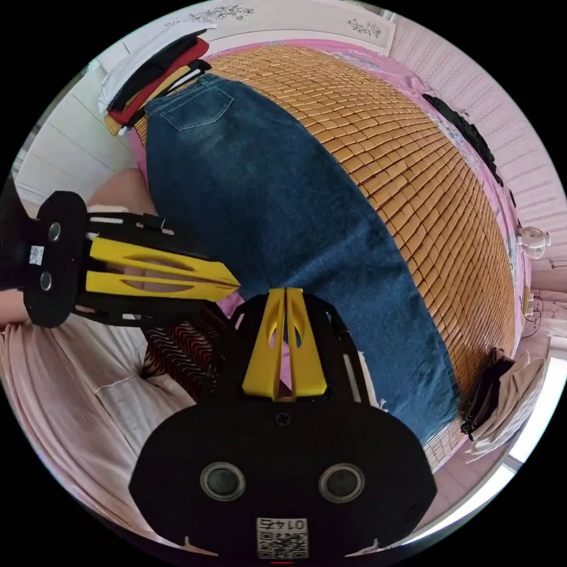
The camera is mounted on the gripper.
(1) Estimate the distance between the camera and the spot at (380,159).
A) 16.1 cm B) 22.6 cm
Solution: B)
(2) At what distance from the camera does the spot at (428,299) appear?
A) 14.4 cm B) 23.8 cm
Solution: B)
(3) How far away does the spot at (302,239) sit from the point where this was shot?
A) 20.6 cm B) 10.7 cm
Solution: A)
